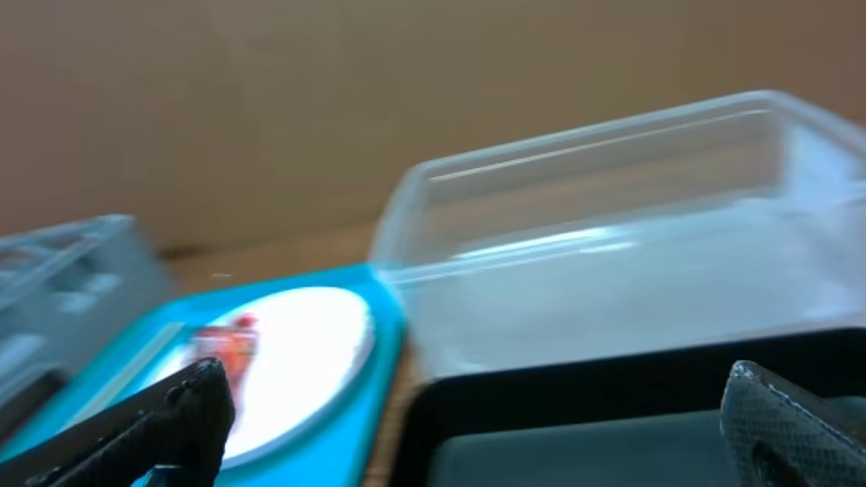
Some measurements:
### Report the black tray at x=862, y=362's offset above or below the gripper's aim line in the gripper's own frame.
Down by 4.5 in

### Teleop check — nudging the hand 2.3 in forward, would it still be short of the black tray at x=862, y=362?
Yes

